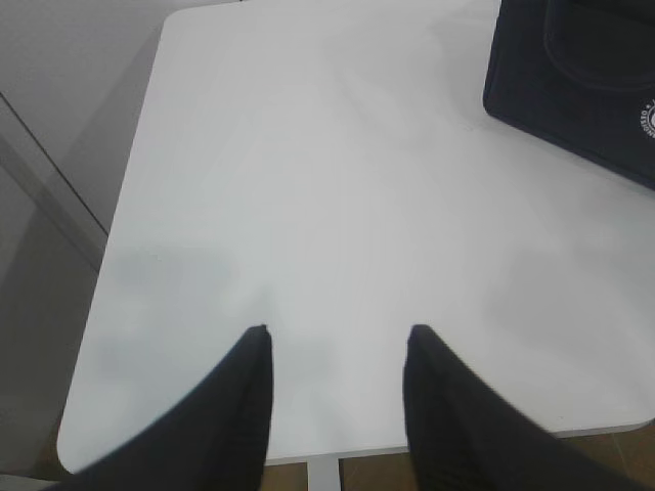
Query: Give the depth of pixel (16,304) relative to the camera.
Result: 71.0cm.
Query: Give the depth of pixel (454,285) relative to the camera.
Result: 36.9cm.
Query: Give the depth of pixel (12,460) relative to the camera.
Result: 70.8cm.
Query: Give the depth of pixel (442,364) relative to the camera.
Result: 9.6cm.
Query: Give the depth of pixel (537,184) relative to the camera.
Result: 42.1cm.
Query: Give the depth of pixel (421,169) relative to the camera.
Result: 44.4cm.
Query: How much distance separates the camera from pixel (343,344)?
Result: 35.0cm.
